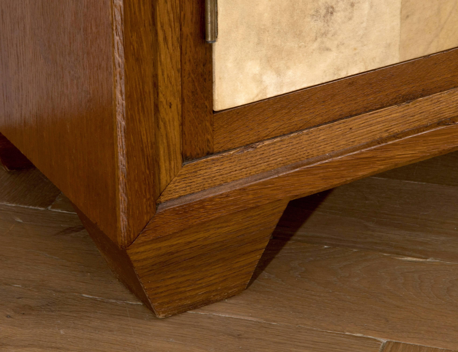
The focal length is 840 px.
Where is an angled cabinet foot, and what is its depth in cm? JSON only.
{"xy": [191, 259], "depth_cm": 64.5}
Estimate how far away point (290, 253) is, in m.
0.75
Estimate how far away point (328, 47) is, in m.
0.63
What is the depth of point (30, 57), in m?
0.65
